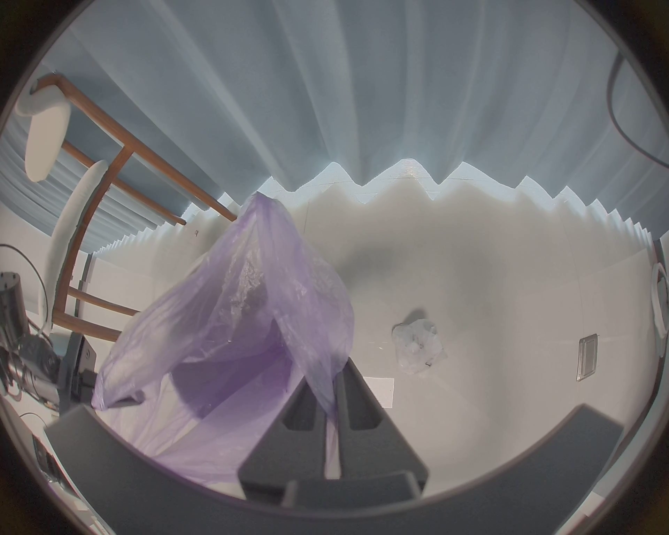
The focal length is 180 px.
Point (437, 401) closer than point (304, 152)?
yep
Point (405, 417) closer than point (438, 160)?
yep
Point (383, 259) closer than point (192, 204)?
yep
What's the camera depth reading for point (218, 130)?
32.8 cm
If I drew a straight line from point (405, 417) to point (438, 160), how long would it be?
57.8 cm
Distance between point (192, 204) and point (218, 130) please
48.1 cm
